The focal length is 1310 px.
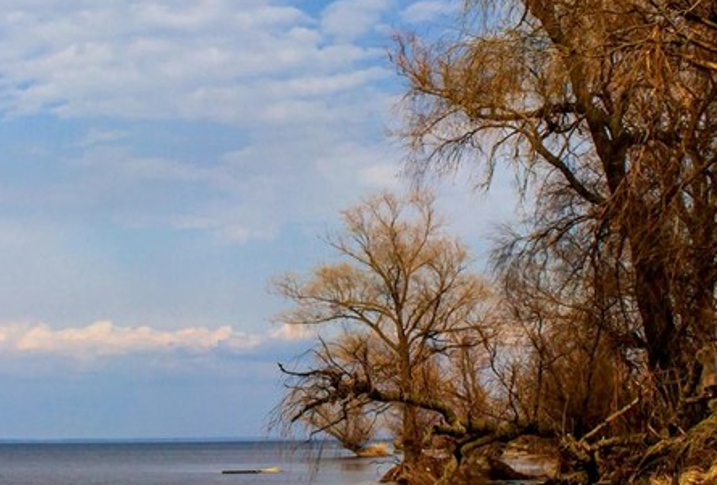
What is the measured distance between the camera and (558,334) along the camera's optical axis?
53.9 ft

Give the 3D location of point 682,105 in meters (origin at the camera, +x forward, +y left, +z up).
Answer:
(9.98, -2.46, 1.04)

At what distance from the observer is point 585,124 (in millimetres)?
14389

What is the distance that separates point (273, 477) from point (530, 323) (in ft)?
200

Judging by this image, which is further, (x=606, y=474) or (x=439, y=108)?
(x=439, y=108)

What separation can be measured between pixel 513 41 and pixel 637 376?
13.3 feet

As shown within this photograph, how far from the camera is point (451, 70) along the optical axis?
49.6 ft

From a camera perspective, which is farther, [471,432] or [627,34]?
[471,432]

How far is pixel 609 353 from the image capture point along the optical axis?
14430mm

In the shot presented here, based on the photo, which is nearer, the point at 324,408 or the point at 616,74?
the point at 616,74

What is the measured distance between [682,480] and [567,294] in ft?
21.7

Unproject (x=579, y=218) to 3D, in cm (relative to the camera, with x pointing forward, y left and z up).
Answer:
(1400, -234, 26)

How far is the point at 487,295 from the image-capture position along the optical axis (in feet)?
123

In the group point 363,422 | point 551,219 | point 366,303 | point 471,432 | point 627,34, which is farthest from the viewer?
point 366,303

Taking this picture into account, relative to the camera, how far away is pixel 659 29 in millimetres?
8623

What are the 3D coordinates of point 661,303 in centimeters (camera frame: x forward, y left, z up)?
(1270, -290, -58)

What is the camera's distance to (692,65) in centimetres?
940

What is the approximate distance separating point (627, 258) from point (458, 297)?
88.0 feet

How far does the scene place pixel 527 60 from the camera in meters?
13.4

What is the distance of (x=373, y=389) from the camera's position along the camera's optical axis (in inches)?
507

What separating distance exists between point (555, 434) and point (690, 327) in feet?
5.55

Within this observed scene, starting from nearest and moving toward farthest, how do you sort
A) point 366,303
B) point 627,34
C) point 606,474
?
1. point 627,34
2. point 606,474
3. point 366,303

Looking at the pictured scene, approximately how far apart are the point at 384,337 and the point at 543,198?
921 inches
